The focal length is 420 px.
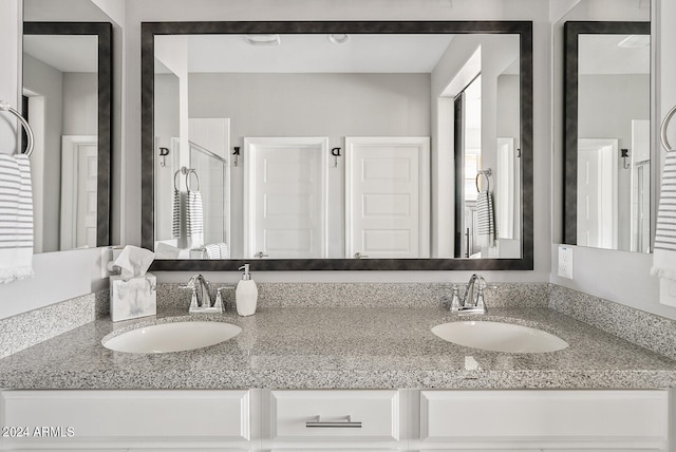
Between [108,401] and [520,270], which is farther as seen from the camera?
[520,270]

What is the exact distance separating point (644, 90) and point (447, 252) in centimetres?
86

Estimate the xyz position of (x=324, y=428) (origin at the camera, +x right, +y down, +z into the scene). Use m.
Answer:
(-0.03, 0.51, 1.07)

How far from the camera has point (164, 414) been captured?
1.06 m

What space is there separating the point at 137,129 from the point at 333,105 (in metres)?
0.83

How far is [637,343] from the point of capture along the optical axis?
4.05 ft

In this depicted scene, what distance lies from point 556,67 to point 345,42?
0.88 m

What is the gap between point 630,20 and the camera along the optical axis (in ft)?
4.26

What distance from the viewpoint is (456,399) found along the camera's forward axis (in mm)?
1068

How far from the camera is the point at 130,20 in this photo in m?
1.78

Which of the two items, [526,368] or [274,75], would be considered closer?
[526,368]

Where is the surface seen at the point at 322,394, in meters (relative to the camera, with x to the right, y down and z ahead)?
(-0.04, 0.43, 1.07)

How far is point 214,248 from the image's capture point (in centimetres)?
178

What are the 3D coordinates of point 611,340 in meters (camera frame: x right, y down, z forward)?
(0.83, 0.35, 1.28)

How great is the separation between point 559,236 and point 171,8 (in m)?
1.87

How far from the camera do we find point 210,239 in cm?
178

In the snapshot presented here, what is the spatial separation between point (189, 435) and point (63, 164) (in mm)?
986

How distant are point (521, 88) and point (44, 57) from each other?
1.76 meters

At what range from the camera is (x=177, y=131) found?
178 cm

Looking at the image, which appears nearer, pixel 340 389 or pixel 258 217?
pixel 340 389

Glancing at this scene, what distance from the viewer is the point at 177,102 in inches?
69.8
